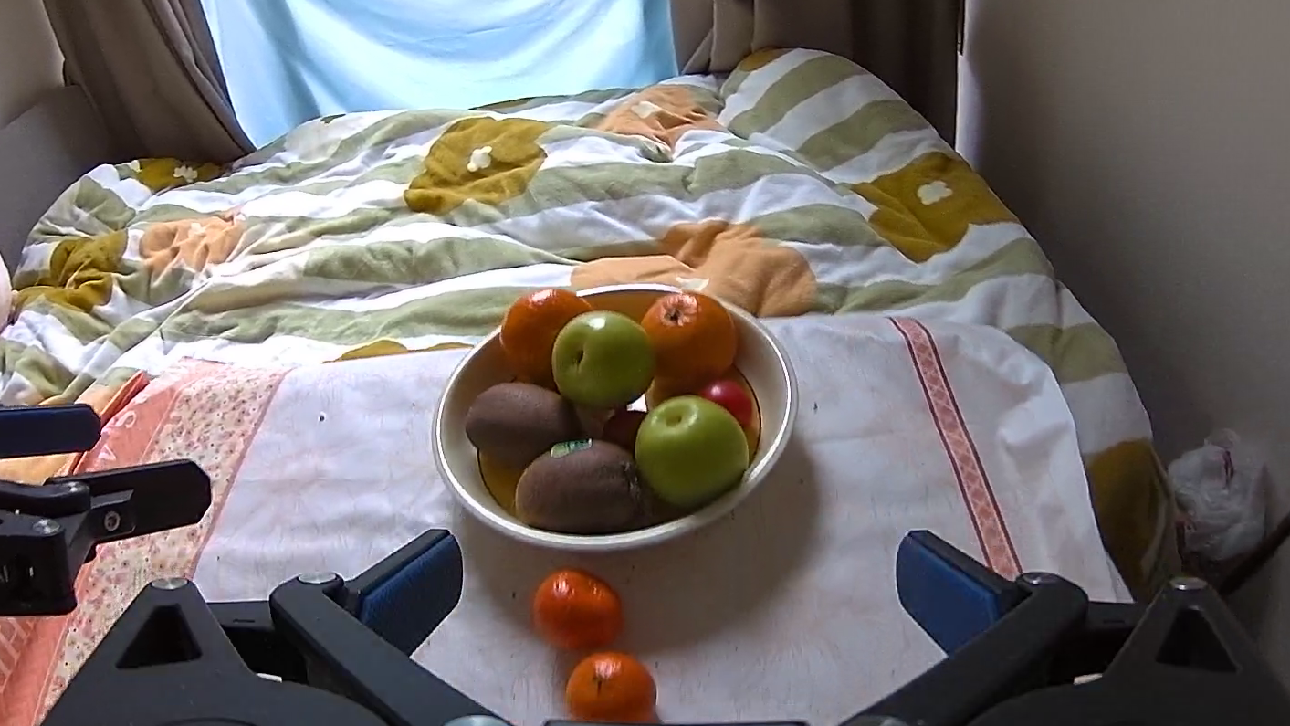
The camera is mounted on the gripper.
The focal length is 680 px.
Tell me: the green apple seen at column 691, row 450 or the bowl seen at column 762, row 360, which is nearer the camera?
It's the green apple.

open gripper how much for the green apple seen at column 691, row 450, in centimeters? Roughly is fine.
5 cm

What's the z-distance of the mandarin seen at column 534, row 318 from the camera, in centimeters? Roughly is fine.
Looks like 39 cm.

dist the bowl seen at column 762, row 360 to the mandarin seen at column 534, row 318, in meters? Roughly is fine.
0.13 m

